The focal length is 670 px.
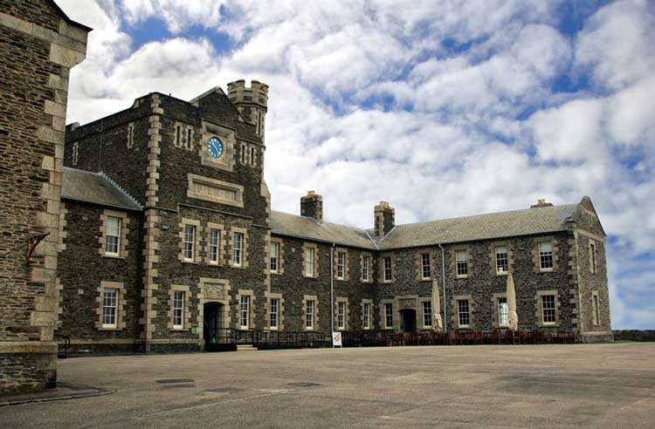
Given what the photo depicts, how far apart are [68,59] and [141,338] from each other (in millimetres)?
16423

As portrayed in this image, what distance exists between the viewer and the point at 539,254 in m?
38.8

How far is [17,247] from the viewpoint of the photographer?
14.0m

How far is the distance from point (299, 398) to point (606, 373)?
7655 mm

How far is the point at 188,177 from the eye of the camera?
104 feet

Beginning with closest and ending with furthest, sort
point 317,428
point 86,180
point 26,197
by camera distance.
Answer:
point 317,428, point 26,197, point 86,180

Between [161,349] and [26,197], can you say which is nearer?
[26,197]

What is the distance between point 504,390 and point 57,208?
10175 mm

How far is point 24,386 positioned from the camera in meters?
13.6

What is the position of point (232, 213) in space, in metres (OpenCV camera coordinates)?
(-4.78, -0.07, 33.75)

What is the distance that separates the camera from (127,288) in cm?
2917

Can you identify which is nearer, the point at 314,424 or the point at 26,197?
the point at 314,424

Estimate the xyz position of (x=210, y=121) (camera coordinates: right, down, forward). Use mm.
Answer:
(-5850, -4632, 33312)

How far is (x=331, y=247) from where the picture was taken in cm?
4184

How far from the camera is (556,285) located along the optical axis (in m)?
37.8

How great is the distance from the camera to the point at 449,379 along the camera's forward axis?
1452 centimetres

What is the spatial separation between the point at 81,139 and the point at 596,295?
30.3 m

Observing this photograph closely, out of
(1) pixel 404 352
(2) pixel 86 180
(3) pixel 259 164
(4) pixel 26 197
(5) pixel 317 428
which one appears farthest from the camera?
(3) pixel 259 164

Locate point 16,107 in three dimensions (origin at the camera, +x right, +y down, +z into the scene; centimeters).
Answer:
(-670, -230, 1439)

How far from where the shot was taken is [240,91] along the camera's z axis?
122ft

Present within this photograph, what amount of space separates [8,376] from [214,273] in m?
19.2

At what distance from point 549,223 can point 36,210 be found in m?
31.4
